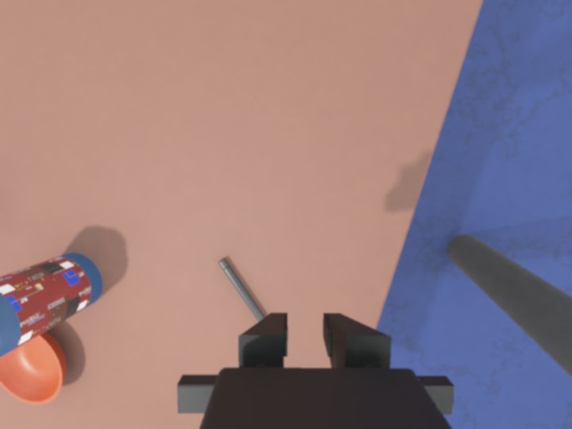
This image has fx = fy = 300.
Within 0.027 m, is the end effector aimed at the pen? (Y/N) N.
What's the hand-relative offset to the bowl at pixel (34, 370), in metres? Left: 0.300 m, down: 0.148 m, forward: 0.188 m.
Relative to my fingertips, how far to the side is the bottle, in metres? Left: 0.212 m.
lateral offset of pixel (111, 350) from the gripper fingers, in metres? Left: 0.199 m.
You're trying to reach pixel (161, 392). Move left or right? Left.
According to the camera on the gripper, do we move up or down to point at pixel (111, 350)? Down.
I need to line up with pixel (120, 392). How far sideways, in metres? Left: 0.194 m.
